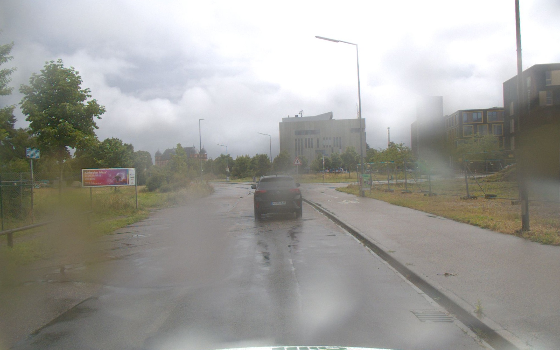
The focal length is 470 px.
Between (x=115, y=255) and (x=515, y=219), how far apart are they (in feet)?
57.3

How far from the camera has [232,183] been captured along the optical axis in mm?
16262

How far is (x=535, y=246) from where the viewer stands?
28.4 ft

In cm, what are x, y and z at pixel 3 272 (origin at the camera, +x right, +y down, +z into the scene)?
(-507, 173, 850)

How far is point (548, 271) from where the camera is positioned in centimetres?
660

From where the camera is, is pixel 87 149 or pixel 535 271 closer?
pixel 535 271

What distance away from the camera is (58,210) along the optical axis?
2136 cm

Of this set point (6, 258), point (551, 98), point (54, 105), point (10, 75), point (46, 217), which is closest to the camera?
point (6, 258)

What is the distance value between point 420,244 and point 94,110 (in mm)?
18371

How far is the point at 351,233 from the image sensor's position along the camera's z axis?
39.8 feet

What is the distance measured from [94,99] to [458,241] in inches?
768

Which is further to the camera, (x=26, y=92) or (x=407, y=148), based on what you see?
(x=407, y=148)

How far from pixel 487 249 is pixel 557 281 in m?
2.52

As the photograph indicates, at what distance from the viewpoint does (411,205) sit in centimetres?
1858

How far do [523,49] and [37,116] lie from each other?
1991 cm

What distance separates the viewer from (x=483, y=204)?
1787 centimetres

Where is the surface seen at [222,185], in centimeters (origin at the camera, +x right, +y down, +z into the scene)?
(-215, 44, 1628)

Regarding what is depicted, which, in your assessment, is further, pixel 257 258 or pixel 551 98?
pixel 551 98

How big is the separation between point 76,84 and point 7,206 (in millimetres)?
6165

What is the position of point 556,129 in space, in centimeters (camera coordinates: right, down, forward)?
(4274, -639, 7412)

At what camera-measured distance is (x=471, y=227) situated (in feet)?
37.5

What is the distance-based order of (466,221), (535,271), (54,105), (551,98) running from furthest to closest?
(551,98) > (54,105) > (466,221) > (535,271)

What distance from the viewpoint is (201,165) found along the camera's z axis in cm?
5586
